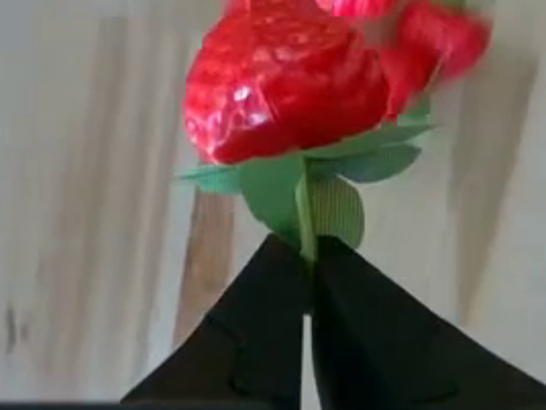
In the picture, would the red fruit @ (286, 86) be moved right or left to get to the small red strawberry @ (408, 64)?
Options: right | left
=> right
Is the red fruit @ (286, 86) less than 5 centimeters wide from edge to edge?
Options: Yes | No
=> Yes
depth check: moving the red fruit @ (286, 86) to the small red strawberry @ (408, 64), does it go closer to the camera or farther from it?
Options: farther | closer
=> farther
